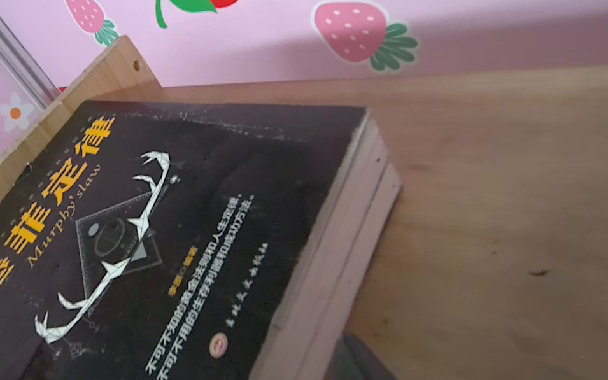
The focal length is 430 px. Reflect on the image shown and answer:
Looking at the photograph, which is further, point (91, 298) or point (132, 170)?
point (132, 170)

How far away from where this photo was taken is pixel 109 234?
6.94 inches

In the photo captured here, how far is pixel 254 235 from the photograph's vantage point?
0.476 feet

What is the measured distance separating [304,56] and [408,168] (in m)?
0.29

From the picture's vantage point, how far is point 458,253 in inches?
6.42

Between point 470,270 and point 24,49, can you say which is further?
point 24,49

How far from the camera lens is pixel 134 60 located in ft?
1.00

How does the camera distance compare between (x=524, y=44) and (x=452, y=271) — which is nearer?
(x=452, y=271)

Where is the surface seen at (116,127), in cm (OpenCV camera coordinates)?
(-10.8, -3.3, 22.9)

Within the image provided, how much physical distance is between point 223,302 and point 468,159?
107mm

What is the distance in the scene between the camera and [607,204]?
15.7 centimetres

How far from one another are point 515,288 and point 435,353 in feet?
0.10

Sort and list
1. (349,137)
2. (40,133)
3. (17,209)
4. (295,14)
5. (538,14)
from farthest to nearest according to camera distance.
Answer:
(295,14), (538,14), (40,133), (17,209), (349,137)

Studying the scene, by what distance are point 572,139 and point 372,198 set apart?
0.07 metres

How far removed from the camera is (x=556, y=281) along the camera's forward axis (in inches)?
5.84

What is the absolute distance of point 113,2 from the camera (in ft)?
1.55

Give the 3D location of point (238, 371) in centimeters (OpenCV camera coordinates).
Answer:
(-1.9, 4.5, 12.3)

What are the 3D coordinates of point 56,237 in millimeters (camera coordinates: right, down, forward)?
(-120, 23, 193)

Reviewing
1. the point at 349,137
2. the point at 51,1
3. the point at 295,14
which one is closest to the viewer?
the point at 349,137

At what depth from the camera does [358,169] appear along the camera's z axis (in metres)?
0.15

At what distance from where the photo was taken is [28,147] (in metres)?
0.25

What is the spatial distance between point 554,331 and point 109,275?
14.1 centimetres

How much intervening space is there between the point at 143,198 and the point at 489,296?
0.13m
